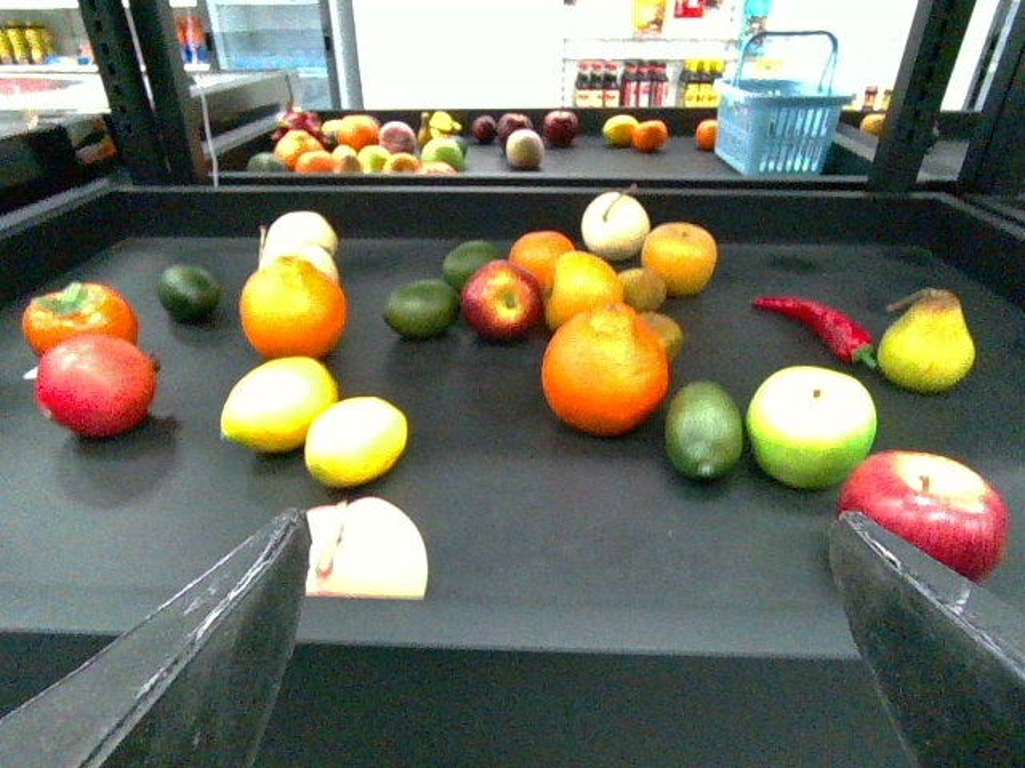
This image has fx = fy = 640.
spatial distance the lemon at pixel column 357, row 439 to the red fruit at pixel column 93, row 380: 22.2 cm.
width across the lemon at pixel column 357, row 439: 7.2 cm.
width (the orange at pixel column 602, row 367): 10.5 cm.
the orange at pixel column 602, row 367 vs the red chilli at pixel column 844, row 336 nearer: The orange.
